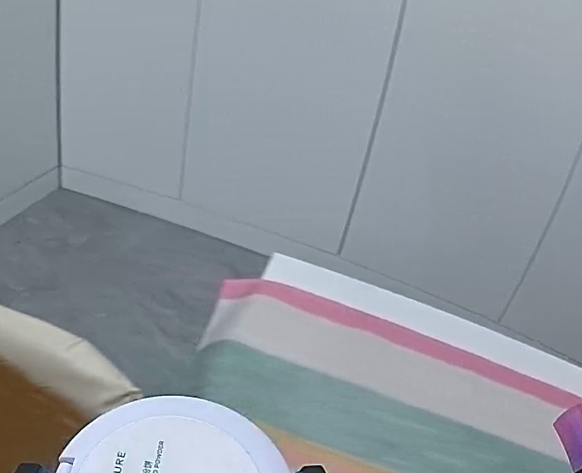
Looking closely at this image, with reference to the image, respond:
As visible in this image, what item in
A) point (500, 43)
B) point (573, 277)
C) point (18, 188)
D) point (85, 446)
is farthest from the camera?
point (18, 188)

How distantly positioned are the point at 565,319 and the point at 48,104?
1545 millimetres

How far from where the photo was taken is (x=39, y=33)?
1261 mm

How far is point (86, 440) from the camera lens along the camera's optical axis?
0.103 m

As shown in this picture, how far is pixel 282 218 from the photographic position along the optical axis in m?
1.406

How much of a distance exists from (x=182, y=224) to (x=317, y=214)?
0.412 m

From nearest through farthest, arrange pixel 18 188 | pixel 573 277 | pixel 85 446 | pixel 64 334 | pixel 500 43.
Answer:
1. pixel 85 446
2. pixel 64 334
3. pixel 500 43
4. pixel 573 277
5. pixel 18 188

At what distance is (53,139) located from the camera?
1.479 metres

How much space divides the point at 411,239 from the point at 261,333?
0.870 meters

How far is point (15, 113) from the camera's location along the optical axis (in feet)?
4.189

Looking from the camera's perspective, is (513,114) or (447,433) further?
(513,114)

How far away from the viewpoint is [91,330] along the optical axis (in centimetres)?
108.4

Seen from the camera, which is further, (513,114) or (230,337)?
(513,114)

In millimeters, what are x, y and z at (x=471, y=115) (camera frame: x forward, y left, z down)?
(1133, -416, -285)

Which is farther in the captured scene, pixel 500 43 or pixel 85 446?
pixel 500 43

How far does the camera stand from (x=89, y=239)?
1.372 metres

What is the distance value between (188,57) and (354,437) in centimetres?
109.1

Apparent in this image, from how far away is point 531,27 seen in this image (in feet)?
3.273

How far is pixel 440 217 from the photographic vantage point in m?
1.266

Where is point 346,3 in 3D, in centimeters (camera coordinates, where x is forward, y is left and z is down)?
(110.4, -14.8, -52.4)

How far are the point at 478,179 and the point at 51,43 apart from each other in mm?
1172

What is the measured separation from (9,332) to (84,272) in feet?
3.106

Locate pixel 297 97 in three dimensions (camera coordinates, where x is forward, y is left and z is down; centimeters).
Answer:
(124.2, -2.7, -33.5)
